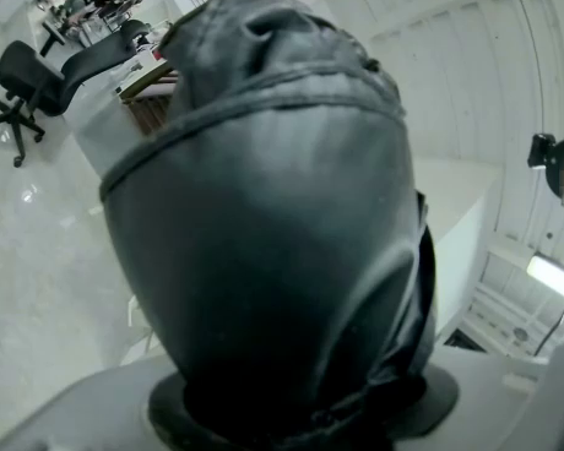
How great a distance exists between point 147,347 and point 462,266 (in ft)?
6.871

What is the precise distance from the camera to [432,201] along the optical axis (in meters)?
1.051

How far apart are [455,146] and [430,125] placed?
30.6 centimetres

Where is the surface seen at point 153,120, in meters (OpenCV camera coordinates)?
(-2.229, -1.856, 2.723)

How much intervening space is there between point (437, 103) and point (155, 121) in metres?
3.948

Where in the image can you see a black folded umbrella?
(267,242)

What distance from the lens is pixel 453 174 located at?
1.169 meters

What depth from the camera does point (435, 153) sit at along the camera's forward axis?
57.20 inches

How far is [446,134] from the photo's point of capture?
1.261m

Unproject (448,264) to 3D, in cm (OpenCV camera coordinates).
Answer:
(107.3, 22.7, 91.2)

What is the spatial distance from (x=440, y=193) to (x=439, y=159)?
2.211 feet

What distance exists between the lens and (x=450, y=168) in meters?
1.248

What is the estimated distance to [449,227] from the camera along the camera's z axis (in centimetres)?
82.0

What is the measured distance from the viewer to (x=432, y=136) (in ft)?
4.604

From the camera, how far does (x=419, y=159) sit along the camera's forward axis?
62.41 inches
